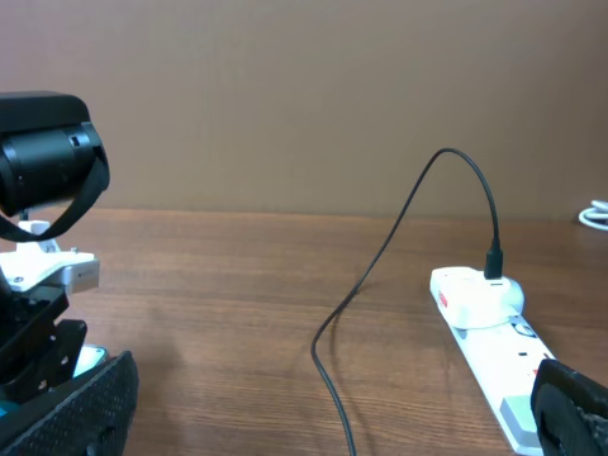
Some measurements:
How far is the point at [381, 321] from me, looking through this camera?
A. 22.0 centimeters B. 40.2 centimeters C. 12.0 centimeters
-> B. 40.2 centimeters
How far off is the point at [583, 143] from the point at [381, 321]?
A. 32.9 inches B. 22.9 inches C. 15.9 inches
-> C. 15.9 inches
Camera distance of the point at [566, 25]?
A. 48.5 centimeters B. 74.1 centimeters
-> A. 48.5 centimeters
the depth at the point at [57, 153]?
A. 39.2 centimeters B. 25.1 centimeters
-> B. 25.1 centimeters
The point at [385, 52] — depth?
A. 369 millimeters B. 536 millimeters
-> B. 536 millimeters
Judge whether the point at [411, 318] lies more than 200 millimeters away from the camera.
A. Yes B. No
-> A. Yes
